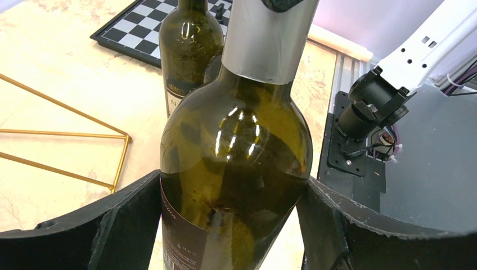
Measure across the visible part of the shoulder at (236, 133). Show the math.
Real span ≈ 6.9 cm
Edges: (164, 131), (310, 137)
Span in the image = sqrt((310 - 164)^2 + (137 - 131)^2) = 146 px
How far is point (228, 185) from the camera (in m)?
0.100
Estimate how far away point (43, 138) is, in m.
0.369
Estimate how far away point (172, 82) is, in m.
0.296
